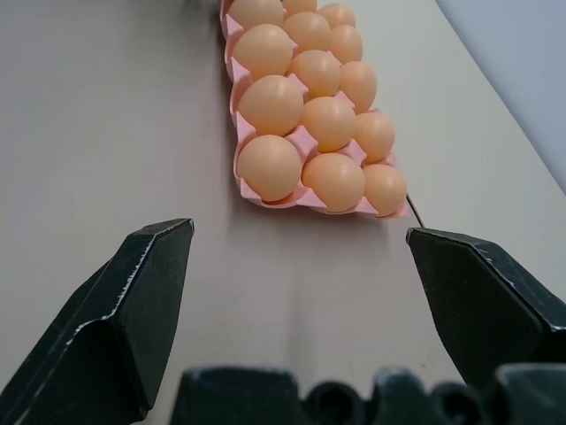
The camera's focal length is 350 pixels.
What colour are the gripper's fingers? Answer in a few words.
Black or very dark
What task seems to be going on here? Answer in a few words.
Reaching for eggs in a tray
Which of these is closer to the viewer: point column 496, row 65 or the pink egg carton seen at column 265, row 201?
pink egg carton seen at column 265, row 201
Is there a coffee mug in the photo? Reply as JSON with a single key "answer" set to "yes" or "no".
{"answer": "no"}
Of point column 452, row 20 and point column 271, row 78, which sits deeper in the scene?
point column 452, row 20
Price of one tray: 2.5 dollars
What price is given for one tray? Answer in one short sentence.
One tray costs 2.5 dollars.
